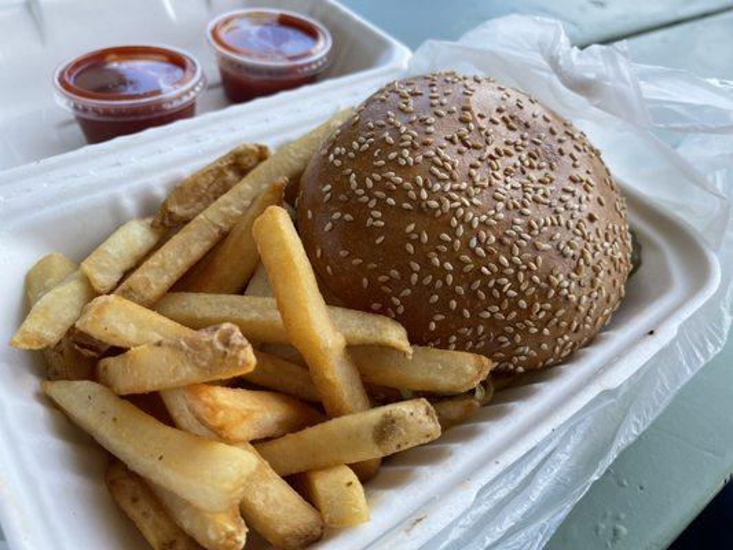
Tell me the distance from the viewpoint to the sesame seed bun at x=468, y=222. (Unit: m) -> 0.353 m
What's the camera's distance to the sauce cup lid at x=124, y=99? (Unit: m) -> 0.483 m
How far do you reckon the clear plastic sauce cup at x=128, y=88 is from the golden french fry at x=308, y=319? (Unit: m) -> 0.210 m
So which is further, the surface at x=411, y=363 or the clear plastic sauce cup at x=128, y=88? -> the clear plastic sauce cup at x=128, y=88
